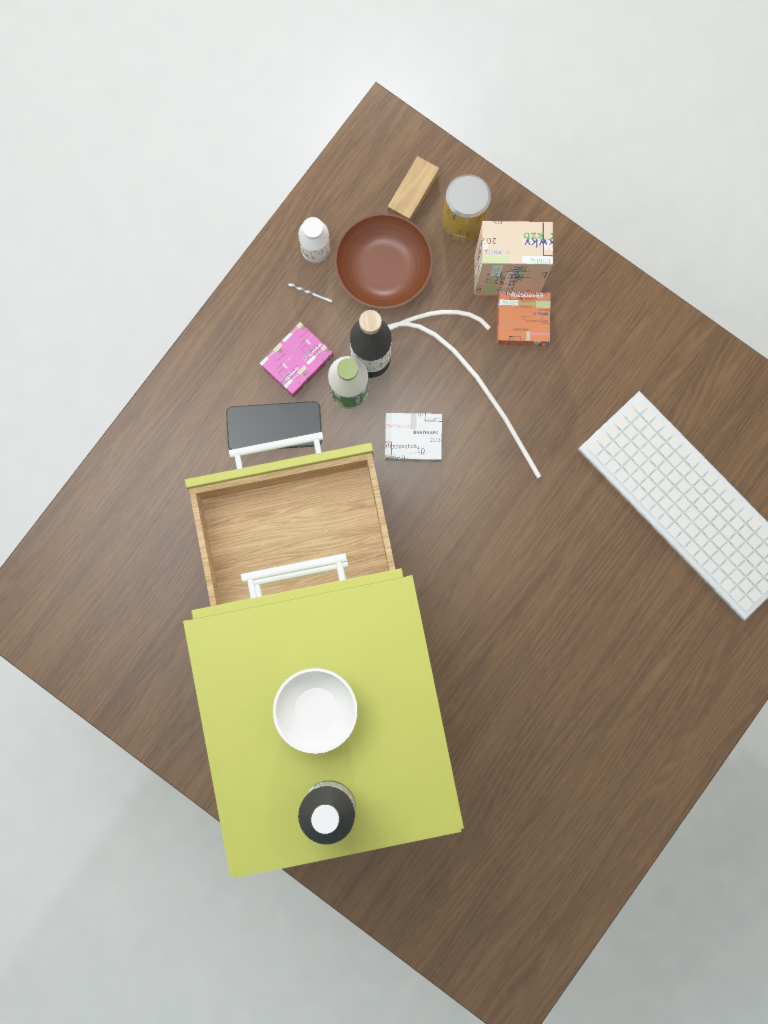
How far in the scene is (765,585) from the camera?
2.074 meters

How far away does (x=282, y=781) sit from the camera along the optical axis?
1666 millimetres

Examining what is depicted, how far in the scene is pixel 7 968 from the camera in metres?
2.662

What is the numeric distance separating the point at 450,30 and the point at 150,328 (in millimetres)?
884

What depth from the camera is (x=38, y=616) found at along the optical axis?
2.079 metres

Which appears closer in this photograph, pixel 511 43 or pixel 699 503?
pixel 699 503

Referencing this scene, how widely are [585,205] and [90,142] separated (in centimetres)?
102.9

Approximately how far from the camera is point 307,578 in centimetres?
198.2

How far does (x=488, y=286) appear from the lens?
2091mm

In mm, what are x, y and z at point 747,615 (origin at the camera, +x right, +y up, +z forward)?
(545, -155, 2072)

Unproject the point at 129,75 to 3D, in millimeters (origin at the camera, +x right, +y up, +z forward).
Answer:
(-528, 906, 2871)

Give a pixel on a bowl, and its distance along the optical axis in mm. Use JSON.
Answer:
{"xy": [315, 710], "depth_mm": 1672}

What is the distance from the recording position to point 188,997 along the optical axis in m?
2.658

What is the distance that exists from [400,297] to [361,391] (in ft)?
0.630

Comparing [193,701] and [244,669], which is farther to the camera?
[193,701]

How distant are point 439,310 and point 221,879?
123.0cm

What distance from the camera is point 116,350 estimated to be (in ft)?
9.199

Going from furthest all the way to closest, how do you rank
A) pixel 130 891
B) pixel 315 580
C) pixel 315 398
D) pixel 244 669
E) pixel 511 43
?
1. pixel 511 43
2. pixel 130 891
3. pixel 315 398
4. pixel 315 580
5. pixel 244 669
